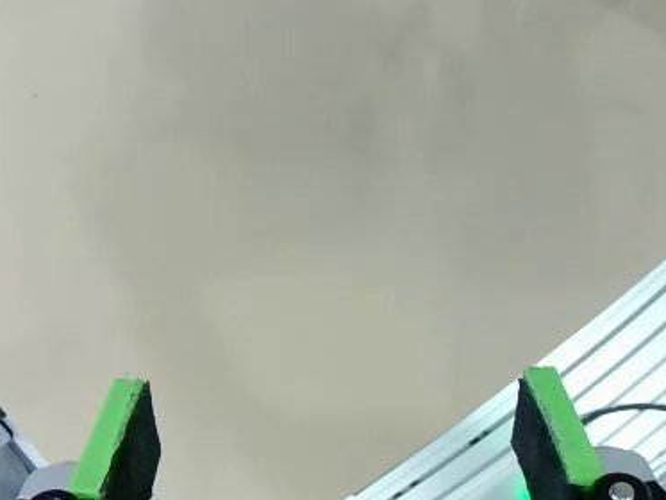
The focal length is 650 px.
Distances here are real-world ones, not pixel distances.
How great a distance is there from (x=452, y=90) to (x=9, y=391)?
1.468ft

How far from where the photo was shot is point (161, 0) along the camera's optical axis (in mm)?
440

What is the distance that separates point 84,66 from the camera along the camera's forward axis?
457 millimetres

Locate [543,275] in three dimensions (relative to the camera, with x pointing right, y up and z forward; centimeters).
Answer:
(14.8, -1.9, 44.1)

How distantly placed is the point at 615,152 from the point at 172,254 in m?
0.328

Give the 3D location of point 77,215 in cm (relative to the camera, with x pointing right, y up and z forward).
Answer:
(-19.9, 2.5, 47.9)

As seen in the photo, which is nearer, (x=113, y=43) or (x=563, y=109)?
(x=563, y=109)

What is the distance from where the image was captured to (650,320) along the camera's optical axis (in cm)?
57.2

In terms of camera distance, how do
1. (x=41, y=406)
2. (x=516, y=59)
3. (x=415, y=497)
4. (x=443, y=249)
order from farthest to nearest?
(x=415, y=497)
(x=41, y=406)
(x=443, y=249)
(x=516, y=59)

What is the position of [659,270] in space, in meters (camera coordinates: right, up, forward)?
(0.309, -0.023, 0.562)

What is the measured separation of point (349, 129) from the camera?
44.0 cm

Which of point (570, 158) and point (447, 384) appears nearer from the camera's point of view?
point (570, 158)

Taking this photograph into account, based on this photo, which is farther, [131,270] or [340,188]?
[131,270]

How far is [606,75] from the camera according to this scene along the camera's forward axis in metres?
0.410

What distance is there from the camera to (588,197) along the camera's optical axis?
427mm

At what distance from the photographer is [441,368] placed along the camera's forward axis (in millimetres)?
463

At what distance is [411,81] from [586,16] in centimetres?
13.2

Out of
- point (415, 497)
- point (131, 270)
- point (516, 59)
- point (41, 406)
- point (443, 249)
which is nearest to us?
point (516, 59)

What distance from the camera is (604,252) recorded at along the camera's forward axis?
17.02 inches

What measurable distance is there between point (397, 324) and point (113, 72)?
0.920 feet

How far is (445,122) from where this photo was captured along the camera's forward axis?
431 mm

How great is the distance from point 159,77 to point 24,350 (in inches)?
10.26

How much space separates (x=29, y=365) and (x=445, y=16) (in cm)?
43.6
